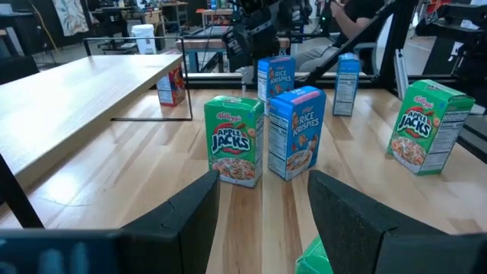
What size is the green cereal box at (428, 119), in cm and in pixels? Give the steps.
Physical span ≈ 12.9 cm
Edge pixels: (406, 167), (445, 86)
Apparent span = √((445 - 406)² + (167 - 86)²) = 90 px
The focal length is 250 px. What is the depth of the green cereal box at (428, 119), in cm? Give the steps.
Depth = focal length · physical span / apparent span = 250 · 12.9 / 90 = 35.8 cm
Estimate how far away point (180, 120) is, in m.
0.563
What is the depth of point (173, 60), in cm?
45.4
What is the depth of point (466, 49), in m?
0.697
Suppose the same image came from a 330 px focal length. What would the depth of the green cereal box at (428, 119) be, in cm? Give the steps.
Depth = focal length · physical span / apparent span = 330 · 12.9 / 90 = 47.3 cm
